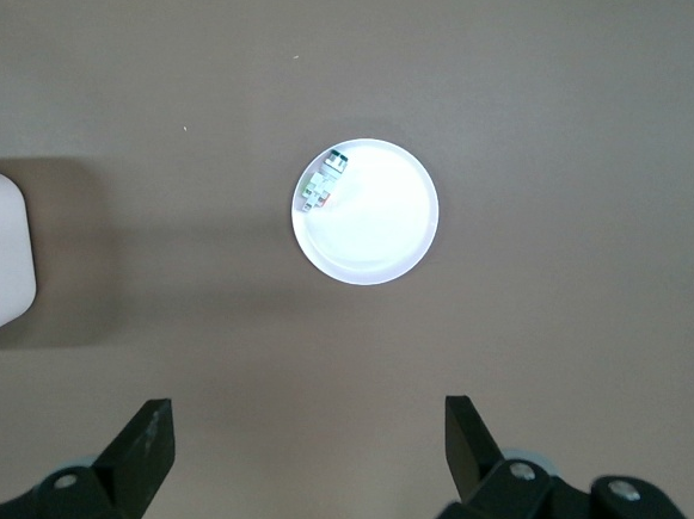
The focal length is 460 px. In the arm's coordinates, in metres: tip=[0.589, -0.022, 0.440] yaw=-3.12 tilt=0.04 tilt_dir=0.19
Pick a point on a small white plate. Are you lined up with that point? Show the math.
Small white plate: pixel (373, 230)
Spot straight below the gripper: (343, 242)
Error right in the image ≈ 0.039 m
Error up in the image ≈ 0.014 m
Image right, in the arm's axes = (cos(yaw), sin(yaw)) = (cos(-3.12), sin(-3.12)) = (-1.000, -0.022)
Image up, in the arm's axes = (-sin(yaw), cos(yaw)) = (0.022, -1.000)
Move = error right × image right + error up × image up = 0.039 × (-1.000, -0.022) + 0.014 × (0.022, -1.000) = (-0.039, -0.015) m
New position = tip + move = (0.589, -0.022) + (-0.039, -0.015) = (0.550, -0.037) m
Length of the move = √((-0.039)² + (-0.015)²) = 0.042 m
Lined up (within 0.02 m)? 0.042 ≥ 0.02, so no
